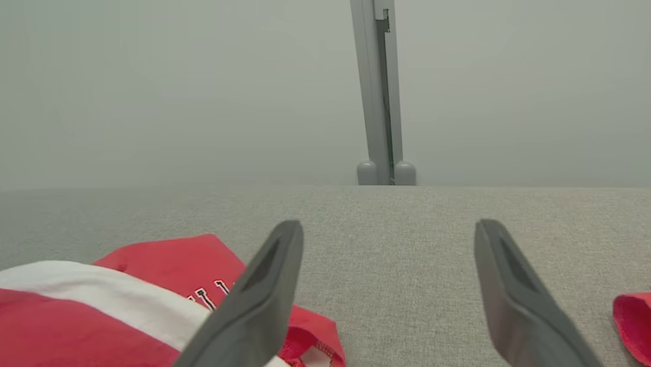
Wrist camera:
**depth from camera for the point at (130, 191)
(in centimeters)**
roughly 55 centimeters

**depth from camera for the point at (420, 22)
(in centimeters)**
roughly 66 centimeters

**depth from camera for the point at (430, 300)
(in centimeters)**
roughly 29 centimeters

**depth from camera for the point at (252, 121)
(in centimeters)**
roughly 83 centimeters

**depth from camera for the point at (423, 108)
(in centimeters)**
roughly 73 centimeters

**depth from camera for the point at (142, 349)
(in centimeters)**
roughly 22 centimeters

